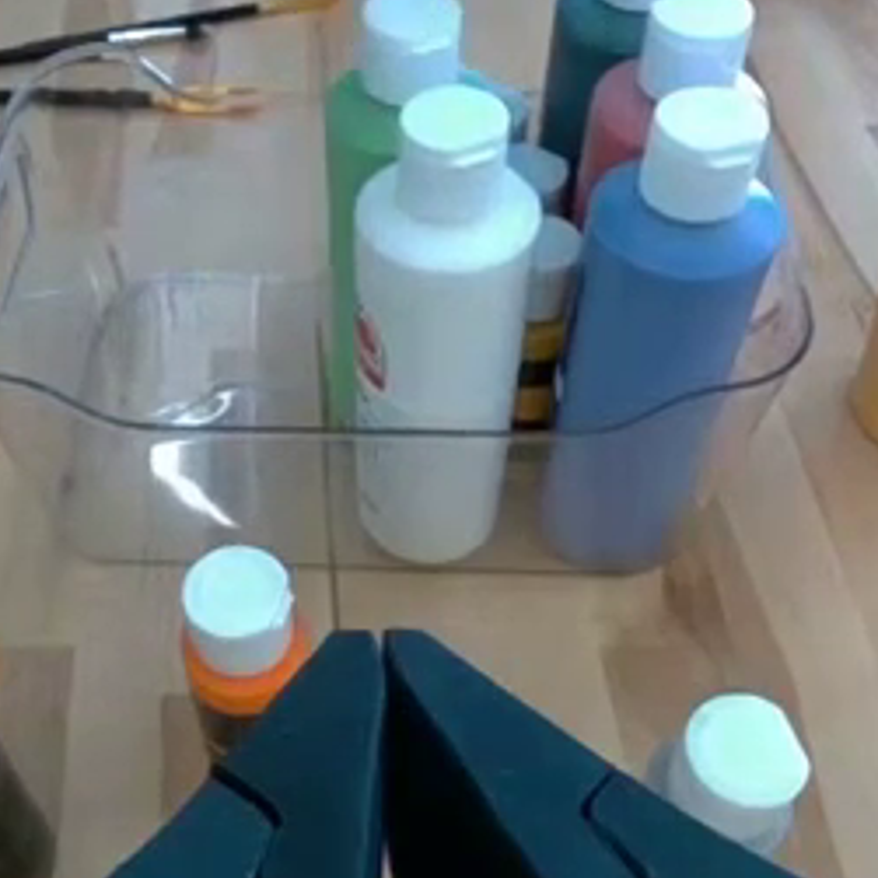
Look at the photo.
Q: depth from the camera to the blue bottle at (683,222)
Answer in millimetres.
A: 280mm
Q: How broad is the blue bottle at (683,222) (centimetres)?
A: 4.3cm
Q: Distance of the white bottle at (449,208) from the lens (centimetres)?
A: 28.0cm
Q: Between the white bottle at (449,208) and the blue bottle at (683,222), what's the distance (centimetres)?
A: 5.8cm
